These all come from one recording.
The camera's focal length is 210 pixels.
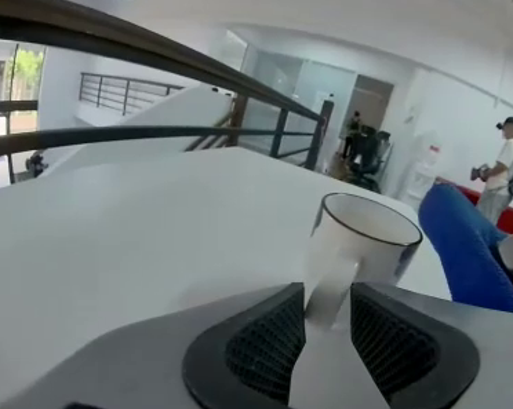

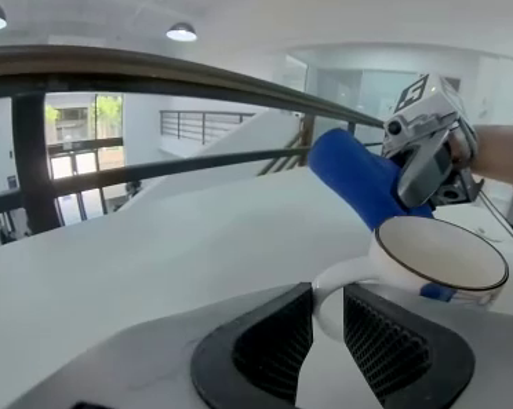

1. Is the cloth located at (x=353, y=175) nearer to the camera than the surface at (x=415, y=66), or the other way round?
cloth located at (x=353, y=175)
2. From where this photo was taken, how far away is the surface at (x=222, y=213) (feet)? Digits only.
1.2
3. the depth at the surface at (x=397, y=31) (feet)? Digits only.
5.8
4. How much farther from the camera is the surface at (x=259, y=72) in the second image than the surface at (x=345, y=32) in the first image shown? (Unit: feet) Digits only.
4.8
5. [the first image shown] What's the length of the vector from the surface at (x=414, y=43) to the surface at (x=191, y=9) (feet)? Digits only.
12.4
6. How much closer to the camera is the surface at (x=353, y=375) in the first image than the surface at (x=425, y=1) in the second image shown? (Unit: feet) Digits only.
4.0
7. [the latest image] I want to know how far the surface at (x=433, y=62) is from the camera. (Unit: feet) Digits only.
8.0
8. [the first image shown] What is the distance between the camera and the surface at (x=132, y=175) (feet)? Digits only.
1.2
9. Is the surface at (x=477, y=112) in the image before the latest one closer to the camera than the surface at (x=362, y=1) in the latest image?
Yes
